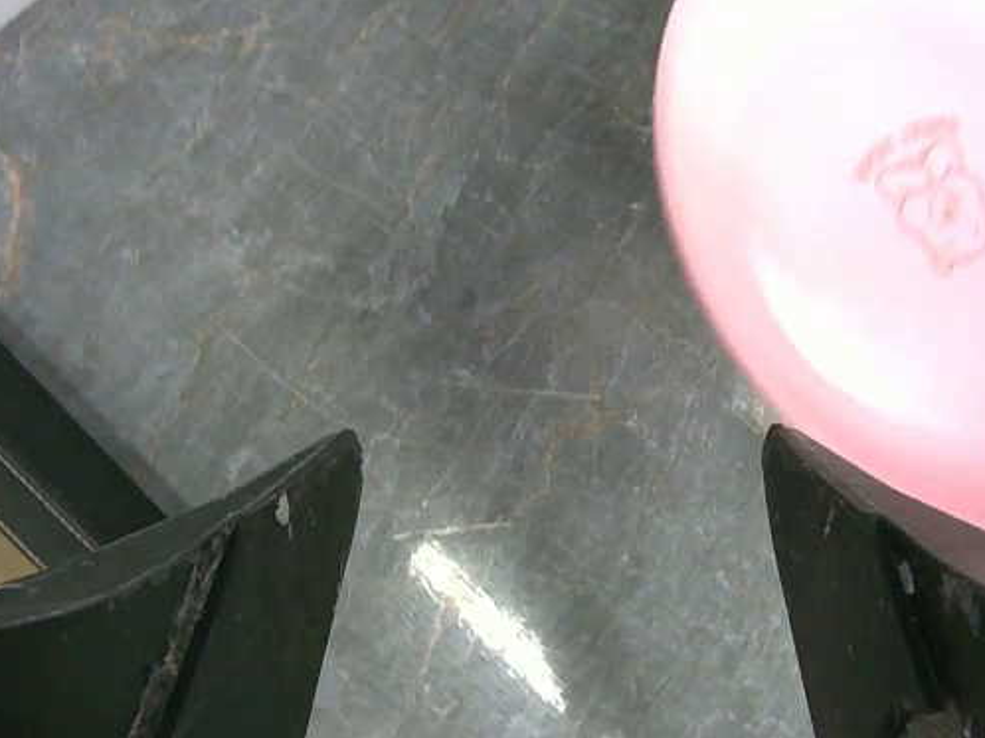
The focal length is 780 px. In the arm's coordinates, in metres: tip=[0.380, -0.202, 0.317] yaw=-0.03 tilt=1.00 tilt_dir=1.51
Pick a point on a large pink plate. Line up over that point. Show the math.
Large pink plate: pixel (924, 88)
Where the gripper would land: (540, 440)
Error right in the image: about 0.115 m
Error up in the image: about 0.106 m
Image right, in the arm's axes = (cos(yaw), sin(yaw)) = (cos(-0.03), sin(-0.03)) = (1.000, -0.030)
Image up, in the arm's axes = (-sin(yaw), cos(yaw)) = (0.030, 1.000)
Move = error right * image right + error up * image up = 0.115 * (1.000, -0.030) + 0.106 * (0.030, 1.000) = (0.118, 0.103) m
Goal = tip + move = (0.380, -0.202) + (0.118, 0.103) = (0.498, -0.099) m
Distance to move = sqrt(0.118^2 + 0.103^2) = 0.157 m
Already lined up (within 0.02 m)? 0.157 >= 0.02, so no
